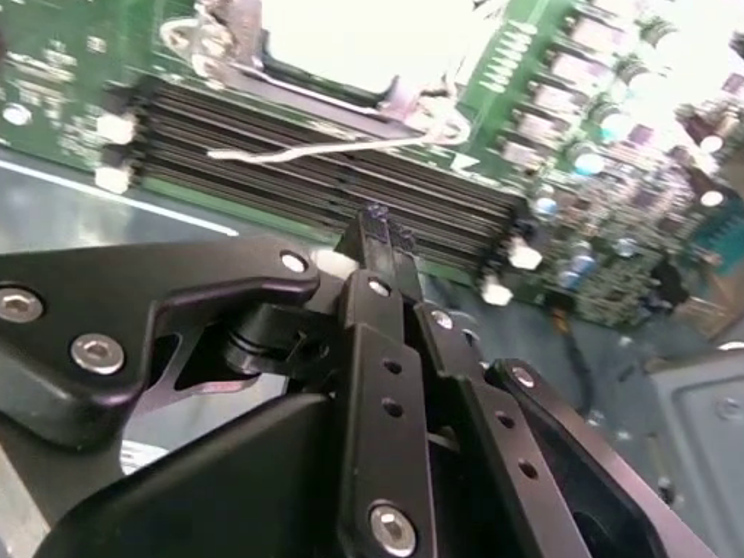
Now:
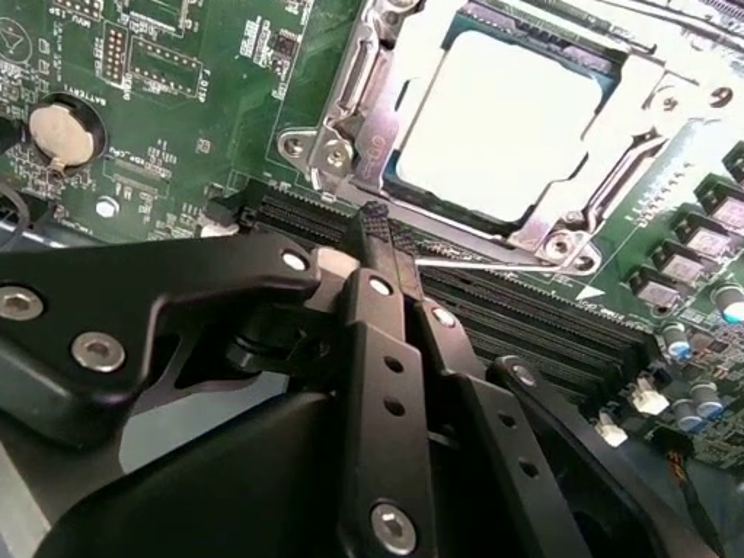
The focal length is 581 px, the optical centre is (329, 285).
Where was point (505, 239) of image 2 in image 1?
[378, 112]
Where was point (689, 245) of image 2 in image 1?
[538, 104]
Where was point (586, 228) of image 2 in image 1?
[447, 95]
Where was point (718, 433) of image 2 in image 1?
[598, 291]
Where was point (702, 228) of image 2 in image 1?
[547, 86]
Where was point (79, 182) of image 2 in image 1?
out of view
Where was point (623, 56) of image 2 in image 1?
out of view
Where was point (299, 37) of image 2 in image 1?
out of view
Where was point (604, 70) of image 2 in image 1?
out of view
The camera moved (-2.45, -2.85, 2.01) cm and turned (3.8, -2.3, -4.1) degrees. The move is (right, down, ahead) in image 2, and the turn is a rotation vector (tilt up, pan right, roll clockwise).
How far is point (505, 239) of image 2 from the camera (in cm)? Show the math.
In image 1: (378, 112)
Lens distortion: small
Corrected for the turn = (378, 112) rotated by (-3.8, 2.3, 4.1) degrees = (411, 157)
Shift in x = 411 - 505 = -94 px
Pixels from centre = 411 - 329 = 82 px
Depth = (focal length * move right - pixels from centre * move ahead) / shift = (581 * (-2.45) - 82 * 2.01) / (-94) = (-1423.45 - 164.82) / (-94) = -1588.27 / (-94) = 16.9 cm
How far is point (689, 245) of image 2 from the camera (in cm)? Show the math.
In image 1: (538, 104)
Lens distortion: small
Corrected for the turn = (538, 104) rotated by (-3.8, 2.3, 4.1) degrees = (572, 159)
Shift in x = 572 - 689 = -117 px
Pixels from centre = 572 - 329 = 243 px
Depth = (focal length * move right - pixels from centre * move ahead) / shift = (581 * (-2.45) - 243 * 2.01) / (-117) = (-1423.45 - 488.43) / (-117) = -1911.88 / (-117) = 16.3 cm
